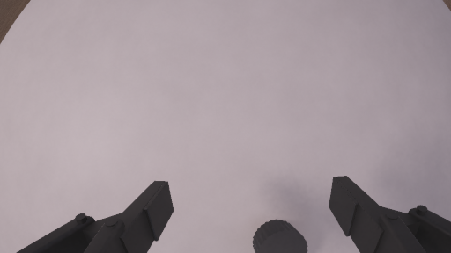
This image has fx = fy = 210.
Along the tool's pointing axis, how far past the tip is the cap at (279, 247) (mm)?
about 40 millimeters

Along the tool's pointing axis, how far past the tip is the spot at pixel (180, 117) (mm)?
about 90 millimeters

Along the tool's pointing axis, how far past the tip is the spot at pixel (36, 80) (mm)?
about 83 millimeters

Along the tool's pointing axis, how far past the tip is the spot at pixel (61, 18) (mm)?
about 110 millimeters

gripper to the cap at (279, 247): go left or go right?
right

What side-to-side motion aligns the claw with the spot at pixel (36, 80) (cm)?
25.1 centimeters to the left

